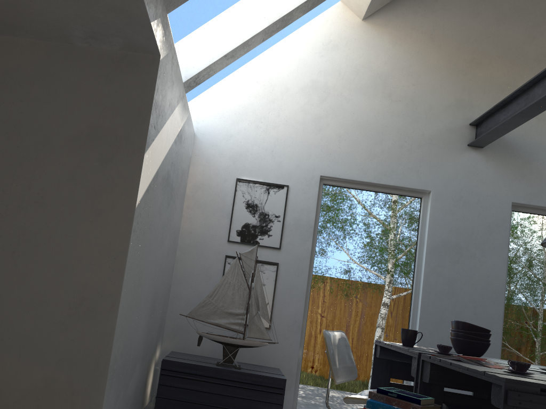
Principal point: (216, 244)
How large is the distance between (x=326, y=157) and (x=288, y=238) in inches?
32.1

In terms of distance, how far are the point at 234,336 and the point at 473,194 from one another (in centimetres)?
245

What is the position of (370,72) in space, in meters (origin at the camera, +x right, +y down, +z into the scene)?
(1.44, -1.57, 4.26)

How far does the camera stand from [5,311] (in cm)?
233

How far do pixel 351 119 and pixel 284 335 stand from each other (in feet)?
6.70

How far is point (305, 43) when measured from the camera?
4317mm

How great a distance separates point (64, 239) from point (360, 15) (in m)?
3.54

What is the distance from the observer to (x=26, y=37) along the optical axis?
2475 mm

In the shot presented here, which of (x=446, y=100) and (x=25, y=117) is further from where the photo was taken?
(x=446, y=100)

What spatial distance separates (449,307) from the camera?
158 inches

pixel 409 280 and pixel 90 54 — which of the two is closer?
pixel 90 54

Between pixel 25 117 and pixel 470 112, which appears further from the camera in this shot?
pixel 470 112

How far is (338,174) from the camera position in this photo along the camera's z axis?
4.17 m

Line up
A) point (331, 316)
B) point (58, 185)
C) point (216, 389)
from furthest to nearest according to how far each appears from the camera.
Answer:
point (331, 316) > point (216, 389) > point (58, 185)

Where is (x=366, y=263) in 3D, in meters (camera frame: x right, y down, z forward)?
(1.34, 0.18, 4.16)

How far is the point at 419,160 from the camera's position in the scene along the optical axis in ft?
13.6

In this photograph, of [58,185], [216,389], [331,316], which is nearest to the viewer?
[58,185]

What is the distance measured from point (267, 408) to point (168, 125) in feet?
6.81

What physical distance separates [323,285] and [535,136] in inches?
90.7

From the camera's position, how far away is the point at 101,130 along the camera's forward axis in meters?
2.42

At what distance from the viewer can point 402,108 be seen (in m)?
4.21

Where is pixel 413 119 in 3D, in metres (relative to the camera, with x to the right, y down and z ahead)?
(1.80, -1.12, 4.20)

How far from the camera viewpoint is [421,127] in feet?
13.7
